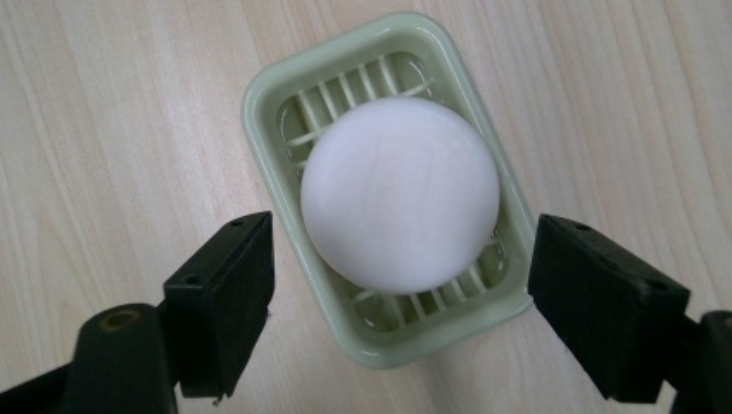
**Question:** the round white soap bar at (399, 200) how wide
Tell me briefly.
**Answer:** About 6.1 centimeters.

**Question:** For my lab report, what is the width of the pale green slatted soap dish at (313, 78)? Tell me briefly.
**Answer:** 8.4 centimeters wide.

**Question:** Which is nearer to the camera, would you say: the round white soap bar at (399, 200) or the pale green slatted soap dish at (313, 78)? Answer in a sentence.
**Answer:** It looks like the round white soap bar is nearer.

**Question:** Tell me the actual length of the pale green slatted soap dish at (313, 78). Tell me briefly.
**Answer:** Maybe 11.9 centimeters.

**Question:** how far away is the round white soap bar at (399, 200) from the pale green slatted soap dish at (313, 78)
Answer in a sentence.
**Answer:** That's roughly 6.4 centimeters.

